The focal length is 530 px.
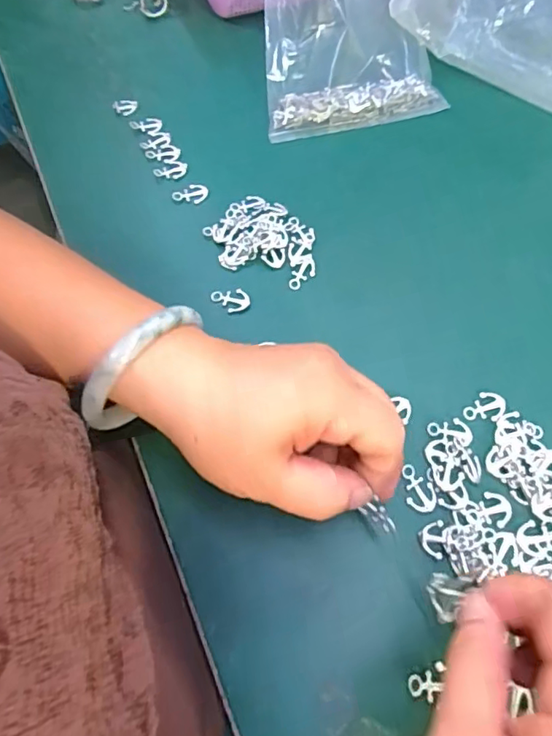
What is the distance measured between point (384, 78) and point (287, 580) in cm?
35.7

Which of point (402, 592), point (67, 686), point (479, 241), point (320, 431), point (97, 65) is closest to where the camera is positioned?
point (67, 686)

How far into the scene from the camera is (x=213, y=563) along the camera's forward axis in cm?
29.9

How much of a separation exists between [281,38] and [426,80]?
12.4 centimetres

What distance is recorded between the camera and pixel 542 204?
1.168ft

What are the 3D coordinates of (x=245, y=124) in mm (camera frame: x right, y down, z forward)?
(-24, -193, 390)

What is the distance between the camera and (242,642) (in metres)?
0.287

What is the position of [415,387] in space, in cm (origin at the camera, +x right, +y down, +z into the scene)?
(8.3, 0.7, 32.0)

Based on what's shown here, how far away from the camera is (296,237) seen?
1.150 ft

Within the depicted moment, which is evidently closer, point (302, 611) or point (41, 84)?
point (302, 611)

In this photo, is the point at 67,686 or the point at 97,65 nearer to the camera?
the point at 67,686

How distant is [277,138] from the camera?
386 mm

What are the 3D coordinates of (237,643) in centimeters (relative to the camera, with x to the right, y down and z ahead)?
(-1.6, 12.0, 28.7)

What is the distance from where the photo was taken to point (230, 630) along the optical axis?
0.289 meters

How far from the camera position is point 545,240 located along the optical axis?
0.346 m

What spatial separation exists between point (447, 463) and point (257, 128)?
0.892ft

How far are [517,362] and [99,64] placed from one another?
1.311ft

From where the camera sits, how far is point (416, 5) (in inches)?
14.39

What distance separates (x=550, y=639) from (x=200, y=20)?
490 mm

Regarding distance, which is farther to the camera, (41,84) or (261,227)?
(41,84)

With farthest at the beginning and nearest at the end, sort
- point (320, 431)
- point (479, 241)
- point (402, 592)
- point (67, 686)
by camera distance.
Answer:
point (479, 241) > point (402, 592) > point (320, 431) > point (67, 686)

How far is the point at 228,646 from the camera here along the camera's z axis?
28.7 centimetres
